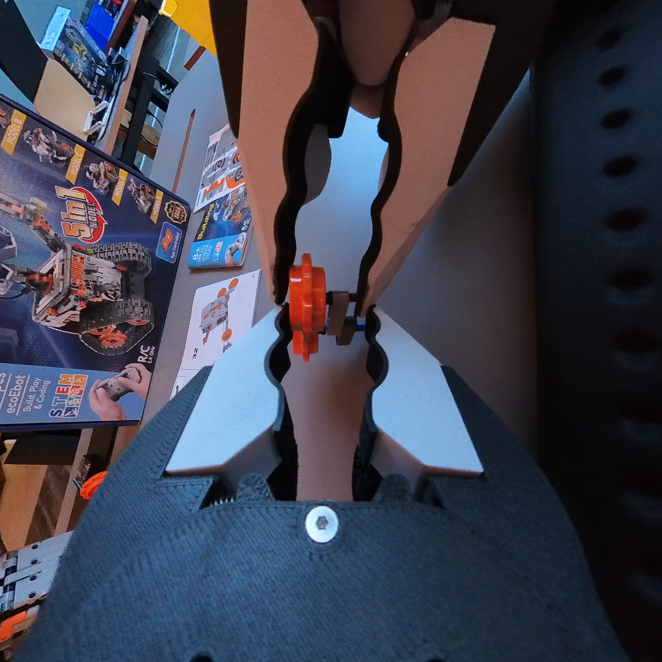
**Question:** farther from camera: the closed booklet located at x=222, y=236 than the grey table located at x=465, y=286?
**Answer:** yes

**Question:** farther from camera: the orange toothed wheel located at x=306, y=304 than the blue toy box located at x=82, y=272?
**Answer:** no

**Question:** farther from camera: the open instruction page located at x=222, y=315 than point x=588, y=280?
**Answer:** yes

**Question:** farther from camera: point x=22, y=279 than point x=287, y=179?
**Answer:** yes

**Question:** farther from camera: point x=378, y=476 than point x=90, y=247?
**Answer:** no

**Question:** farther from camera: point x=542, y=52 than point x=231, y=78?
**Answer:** yes

